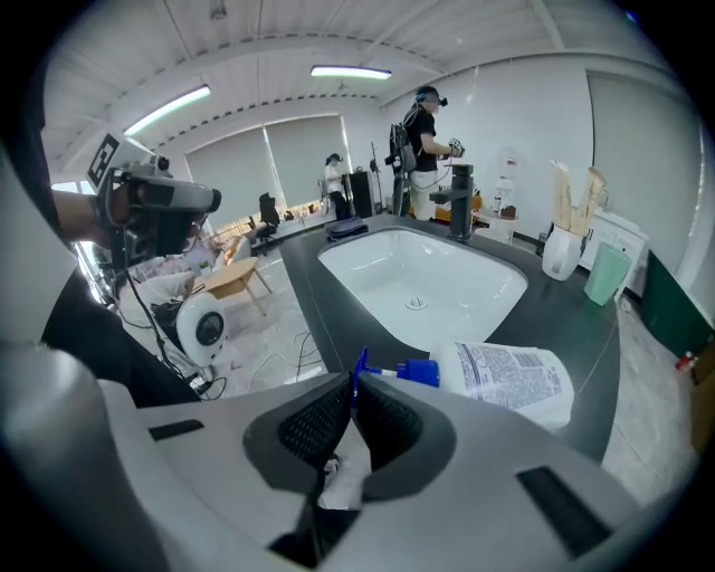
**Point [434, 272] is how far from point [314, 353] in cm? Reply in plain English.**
Roughly 93.3 cm in a straight line.

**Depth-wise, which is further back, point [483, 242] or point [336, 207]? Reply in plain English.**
My answer is point [336, 207].

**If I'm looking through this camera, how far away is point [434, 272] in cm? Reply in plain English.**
Point [434, 272] sits about 43.5 cm away.

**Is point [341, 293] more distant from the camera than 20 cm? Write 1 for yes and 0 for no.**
1

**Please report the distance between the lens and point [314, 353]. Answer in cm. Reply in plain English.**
106.5 cm from the camera.

